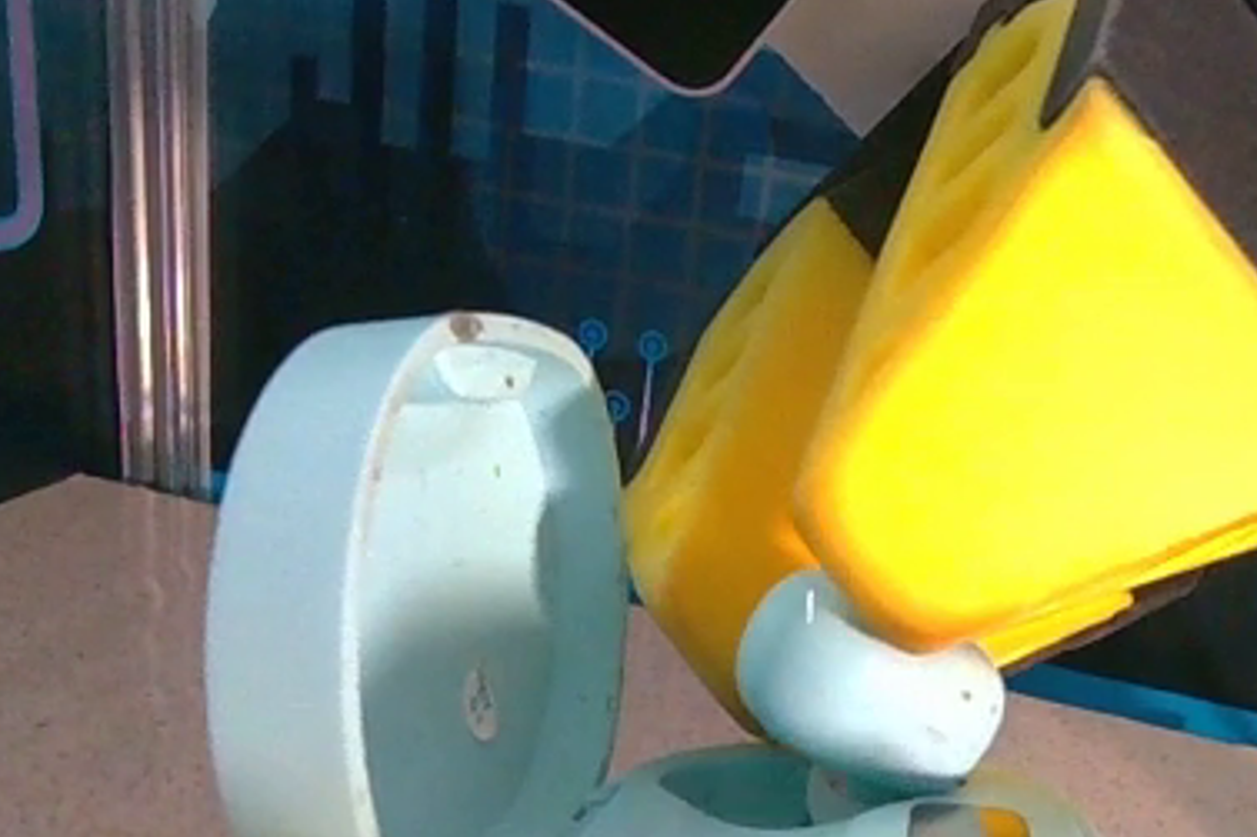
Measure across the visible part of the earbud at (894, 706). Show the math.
True span ≈ 2.0 cm
Edges: (746, 630), (986, 753)
Span in the image = √((986 − 746)² + (753 − 630)²) = 270 px
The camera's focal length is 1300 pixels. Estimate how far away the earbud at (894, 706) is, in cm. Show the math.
Distance = focal length × true span / span in the image = 1300 × 2.0 / 270 = 9.6 cm
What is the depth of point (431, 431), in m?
0.08
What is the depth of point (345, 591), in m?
0.06
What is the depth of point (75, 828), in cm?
46.7
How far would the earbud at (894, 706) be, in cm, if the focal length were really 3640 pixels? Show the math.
Distance = focal length × true span / span in the image = 3640 × 2.0 / 270 = 27.0 cm
